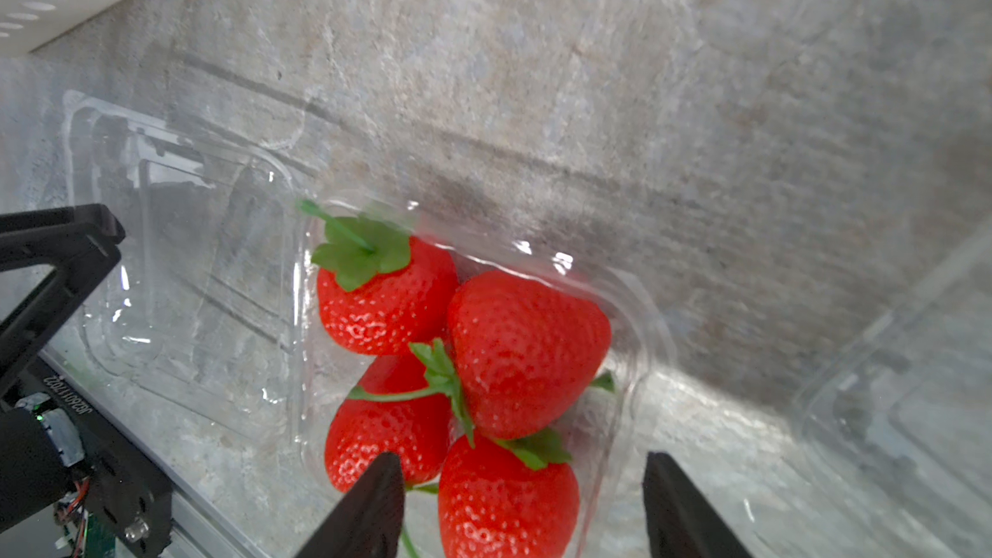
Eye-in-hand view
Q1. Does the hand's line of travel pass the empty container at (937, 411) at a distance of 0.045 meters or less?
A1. no

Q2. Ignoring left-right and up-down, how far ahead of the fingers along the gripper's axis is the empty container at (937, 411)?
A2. It's 0.4 inches.

